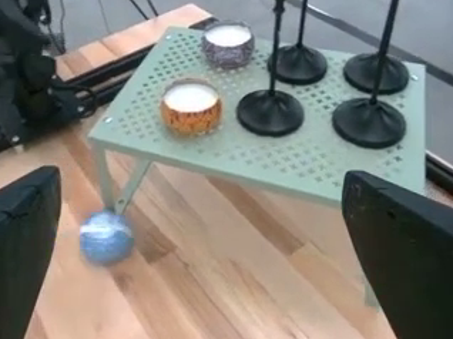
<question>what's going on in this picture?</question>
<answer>a gripper's dark fingers frame a small pale green table holding two candles and some black stands, with a blue ball on the wood floor below.</answer>
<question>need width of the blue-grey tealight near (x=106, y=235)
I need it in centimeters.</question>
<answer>6.1 cm</answer>
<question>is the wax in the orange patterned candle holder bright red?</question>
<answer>no, the wax in it is white.</answer>
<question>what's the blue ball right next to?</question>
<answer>a leg of the green table</answer>
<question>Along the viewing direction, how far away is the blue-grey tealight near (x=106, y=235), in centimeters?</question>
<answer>52.7 cm</answer>
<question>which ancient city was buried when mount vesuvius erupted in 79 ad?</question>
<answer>pompeii was buried by that eruption, along with nearby towns like herculaneum.</answer>
